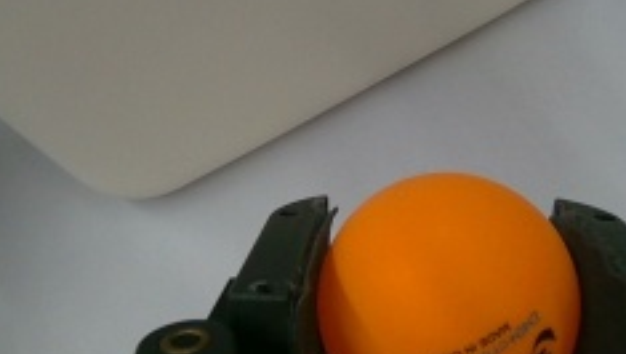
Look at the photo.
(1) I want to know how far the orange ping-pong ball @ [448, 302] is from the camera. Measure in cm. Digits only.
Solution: 6.5
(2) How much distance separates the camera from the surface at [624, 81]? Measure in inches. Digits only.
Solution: 9.0
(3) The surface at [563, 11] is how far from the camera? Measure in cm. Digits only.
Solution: 25.2
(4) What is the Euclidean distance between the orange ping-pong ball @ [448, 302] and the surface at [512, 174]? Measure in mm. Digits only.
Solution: 166
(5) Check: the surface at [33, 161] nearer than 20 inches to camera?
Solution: yes
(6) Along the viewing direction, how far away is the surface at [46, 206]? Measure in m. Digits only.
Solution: 0.252
